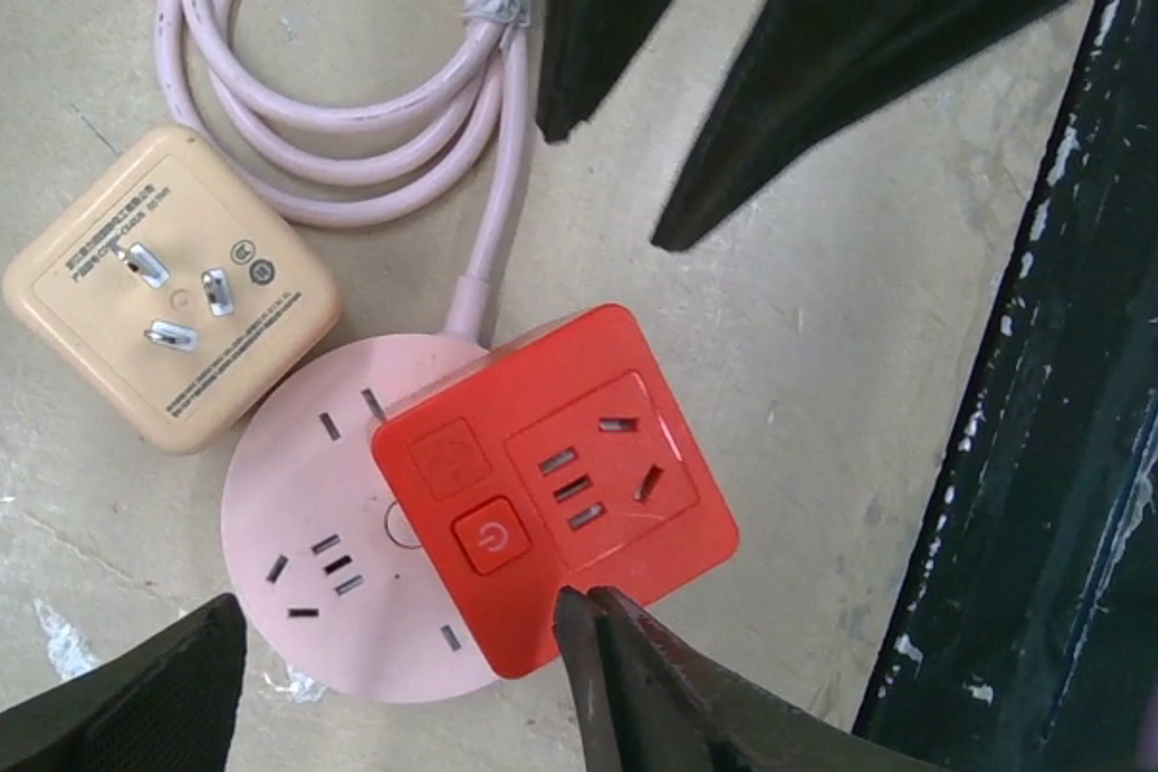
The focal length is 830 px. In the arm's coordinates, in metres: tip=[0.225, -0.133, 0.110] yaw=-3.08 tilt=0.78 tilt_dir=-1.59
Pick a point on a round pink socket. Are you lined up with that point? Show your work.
Round pink socket: pixel (340, 594)
Spot straight below the gripper: (410, 540)
Offset right in the image ~ -0.019 m
Offset up in the image ~ -0.015 m
Image right, in the arm's axes = (cos(yaw), sin(yaw)) = (cos(-3.08), sin(-3.08)) = (-0.998, -0.062)
Image up, in the arm's axes = (-sin(yaw), cos(yaw)) = (0.062, -0.998)
Move = offset right * image right + offset up * image up = -0.019 * (-0.998, -0.062) + (-0.015) * (0.062, -0.998) = (0.018, 0.016) m
New position = tip + move = (0.225, -0.133) + (0.018, 0.016) = (0.243, -0.117) m
Length of the move = sqrt(0.018**2 + 0.016**2) = 0.024 m
Lined up (within 0.02 m)? 0.024 >= 0.02, so no
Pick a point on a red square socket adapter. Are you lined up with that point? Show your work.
Red square socket adapter: pixel (538, 459)
Spot straight below the gripper: (410, 540)
Offset right in the image ~ 0.024 m
Offset up in the image ~ 0.025 m
Image right, in the arm's axes = (cos(yaw), sin(yaw)) = (cos(-3.08), sin(-3.08)) = (-0.998, -0.062)
Image up, in the arm's axes = (-sin(yaw), cos(yaw)) = (0.062, -0.998)
Move = offset right * image right + offset up * image up = 0.024 * (-0.998, -0.062) + 0.025 * (0.062, -0.998) = (-0.022, -0.026) m
New position = tip + move = (0.225, -0.133) + (-0.022, -0.026) = (0.203, -0.159) m
Length of the move = sqrt((-0.022)**2 + (-0.026)**2) = 0.034 m
Lined up (within 0.02 m)? 0.034 >= 0.02, so no
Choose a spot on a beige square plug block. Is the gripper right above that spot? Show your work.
Beige square plug block: pixel (171, 287)
Spot straight below the gripper: (410, 540)
Offset right in the image ~ -0.053 m
Offset up in the image ~ 0.061 m
Image right, in the arm's axes = (cos(yaw), sin(yaw)) = (cos(-3.08), sin(-3.08)) = (-0.998, -0.062)
Image up, in the arm's axes = (-sin(yaw), cos(yaw)) = (0.062, -0.998)
Move = offset right * image right + offset up * image up = -0.053 * (-0.998, -0.062) + 0.061 * (0.062, -0.998) = (0.057, -0.058) m
New position = tip + move = (0.225, -0.133) + (0.057, -0.058) = (0.282, -0.191) m
Length of the move = sqrt(0.057**2 + (-0.058)**2) = 0.081 m
Lined up (within 0.02 m)? 0.081 >= 0.02, so no
